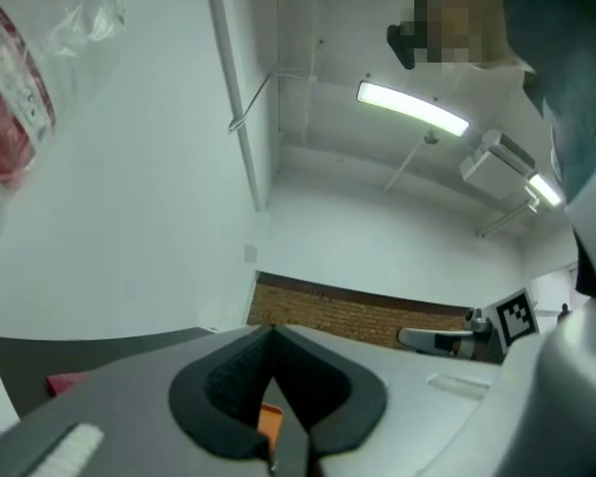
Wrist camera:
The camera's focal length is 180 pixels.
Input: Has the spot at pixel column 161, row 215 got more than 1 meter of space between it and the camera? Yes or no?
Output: no
